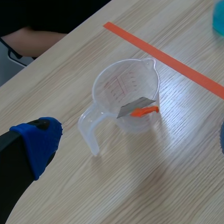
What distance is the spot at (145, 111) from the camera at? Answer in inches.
10.3 inches
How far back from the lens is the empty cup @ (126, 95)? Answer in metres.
0.345 metres
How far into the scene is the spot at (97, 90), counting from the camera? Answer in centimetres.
28.6 centimetres
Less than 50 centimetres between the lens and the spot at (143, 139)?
yep
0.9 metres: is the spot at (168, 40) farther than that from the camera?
nope
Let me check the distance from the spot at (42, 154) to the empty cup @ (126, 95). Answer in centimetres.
25.8 centimetres
